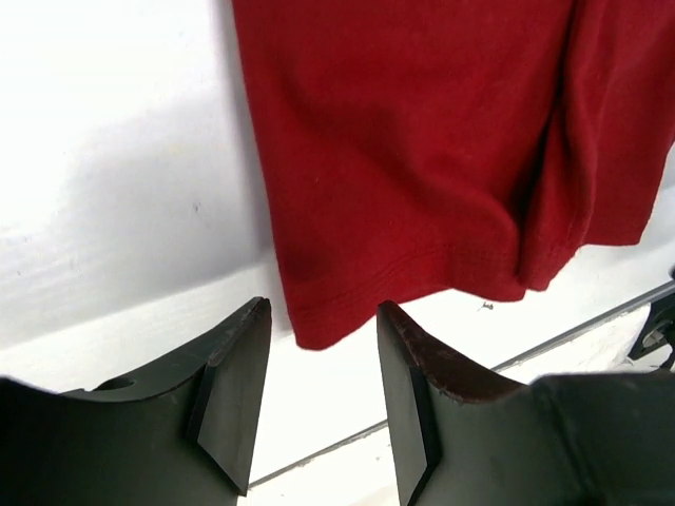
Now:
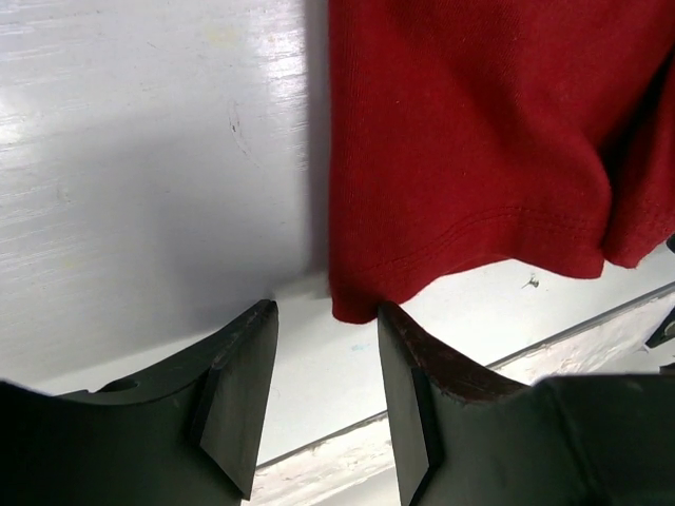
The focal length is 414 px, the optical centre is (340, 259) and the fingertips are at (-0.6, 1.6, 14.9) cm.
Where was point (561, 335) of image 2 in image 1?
[532, 352]
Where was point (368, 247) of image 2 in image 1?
[315, 286]
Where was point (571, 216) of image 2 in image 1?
[487, 251]
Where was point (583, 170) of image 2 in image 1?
[489, 215]
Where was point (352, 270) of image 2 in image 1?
[305, 306]
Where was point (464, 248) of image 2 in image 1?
[404, 281]
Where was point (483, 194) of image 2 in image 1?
[411, 239]
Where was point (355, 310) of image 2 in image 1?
[312, 339]
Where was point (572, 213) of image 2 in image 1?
[487, 249]
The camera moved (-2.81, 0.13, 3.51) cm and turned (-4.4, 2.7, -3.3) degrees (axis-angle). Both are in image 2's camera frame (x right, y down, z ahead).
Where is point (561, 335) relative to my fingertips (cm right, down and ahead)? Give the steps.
Match in image 1: (532, 352)
Lens distortion: small
Corrected for the turn = (532, 352) rotated by (4.4, -2.7, 3.3) degrees = (502, 328)
Shift in x = 502 - 561 = -59 px
Pixels from centre = 502 - 340 = 162 px
Depth = (focal length · move right - pixels from centre · move ahead) / shift = (414 · (-2.81) - 162 · 3.51) / (-59) = (-1163.34 - 568.62) / (-59) = -1731.96 / (-59) = 29.4 cm
Right of the camera ≈ 15.9 cm
Down from the camera ≈ 5.5 cm
Offset = (right, down, depth) - fingertips = (15.9, 5.5, 29.4) - (-0.6, 1.6, 14.9) = (16.5, 3.9, 14.5) cm
Between the fingers? no
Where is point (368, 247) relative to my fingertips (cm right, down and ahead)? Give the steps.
Match in image 1: (315, 286)
Lens distortion: small
Corrected for the turn = (315, 286) rotated by (4.4, -2.7, 3.3) degrees = (295, 252)
Shift in x = 295 - 368 = -73 px
Pixels from centre = 295 - 340 = -45 px
Depth = (focal length · move right - pixels from centre · move ahead) / shift = (414 · (-2.81) - (-45) · 3.51) / (-73) = (-1163.34 - (-157.95)) / (-73) = -1005.39 / (-73) = 13.8 cm
Right of the camera = (x - centre x) · depth / focal length = (368 - 340) · 13.8 / 414 = 0.9 cm
Down from the camera = (y - centre y) · depth / focal length = (247 - 259) · 13.8 / 414 = -0.4 cm
Offset = (right, down, depth) - fingertips = (0.9, -0.4, 13.8) - (-0.6, 1.6, 14.9) = (1.5, -2.0, -1.1) cm
Between the fingers? no
